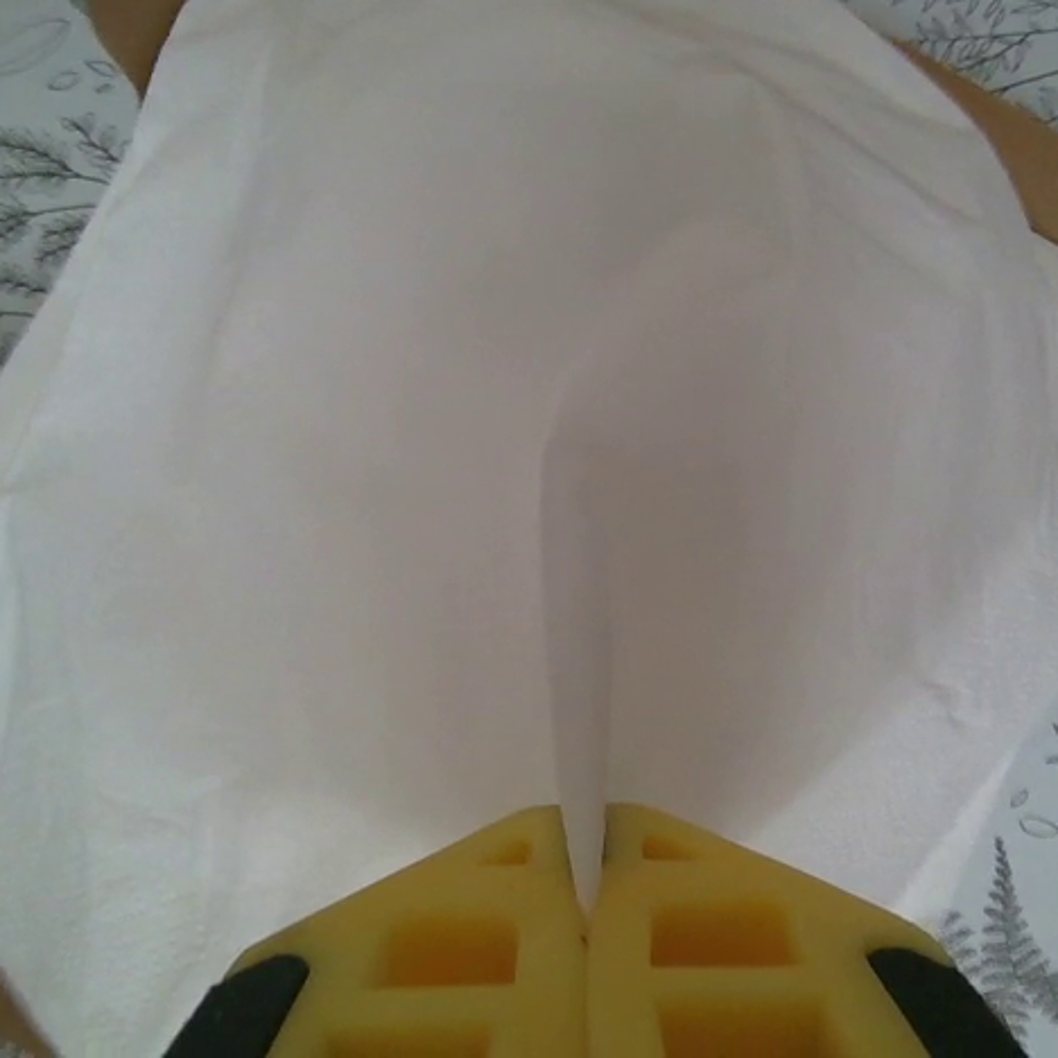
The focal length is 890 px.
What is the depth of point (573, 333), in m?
0.154
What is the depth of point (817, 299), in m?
0.156
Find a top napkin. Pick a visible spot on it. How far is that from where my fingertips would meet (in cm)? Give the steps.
Where the fingertips would meet: pixel (585, 851), depth ≈ 9.3 cm
Top napkin: pixel (523, 380), depth ≈ 15.2 cm
Forward = object depth - fingertip depth = 15.2 - 9.3 = 5.9 cm
Right of the fingertips ≈ -1.0 cm
Down from the fingertips ≈ -5.9 cm
Total distance = √(forward² + right² + down²) = √(5.9² + (-1.0)² + (-5.9)²) = 8.4 cm
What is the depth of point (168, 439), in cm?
14.5
